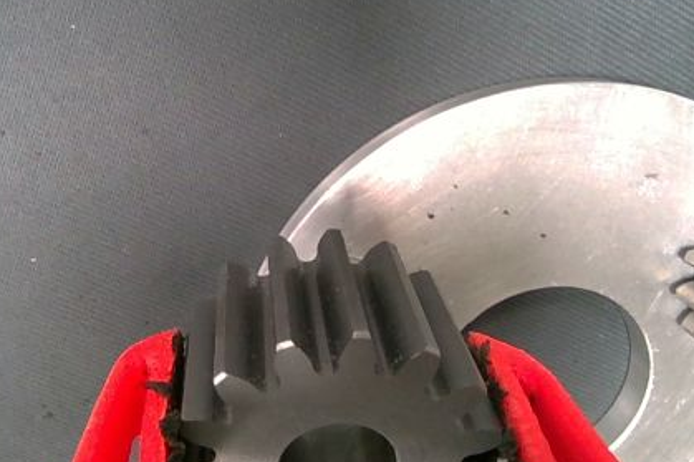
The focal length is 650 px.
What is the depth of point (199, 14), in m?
0.125
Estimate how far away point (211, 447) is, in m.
0.080
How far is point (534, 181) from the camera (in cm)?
13.2
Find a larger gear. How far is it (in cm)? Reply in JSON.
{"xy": [338, 413], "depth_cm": 7.8}
